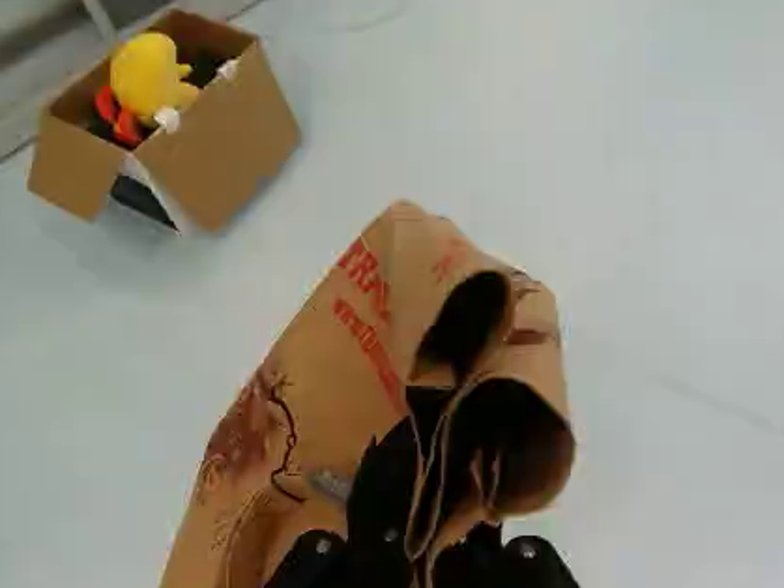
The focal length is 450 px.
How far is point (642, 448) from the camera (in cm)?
98.8
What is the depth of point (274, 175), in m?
1.33
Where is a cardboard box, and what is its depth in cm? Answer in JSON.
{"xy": [232, 139], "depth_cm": 113.6}
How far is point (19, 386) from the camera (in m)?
1.04
